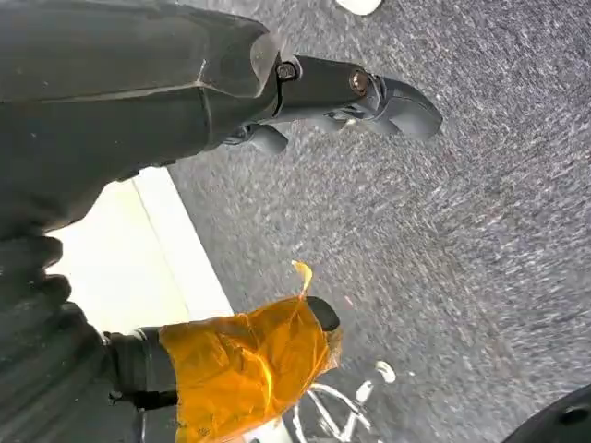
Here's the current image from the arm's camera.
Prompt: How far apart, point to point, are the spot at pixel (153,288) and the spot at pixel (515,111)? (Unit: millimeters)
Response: 1076 millimeters

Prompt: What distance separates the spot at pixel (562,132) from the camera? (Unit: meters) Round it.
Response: 0.49 meters

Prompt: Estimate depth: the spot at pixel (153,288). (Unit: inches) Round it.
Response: 48 inches

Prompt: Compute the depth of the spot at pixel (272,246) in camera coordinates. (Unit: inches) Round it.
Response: 40 inches

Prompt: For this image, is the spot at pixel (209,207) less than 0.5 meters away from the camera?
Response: no

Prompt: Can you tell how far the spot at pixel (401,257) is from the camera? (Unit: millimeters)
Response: 728 millimeters

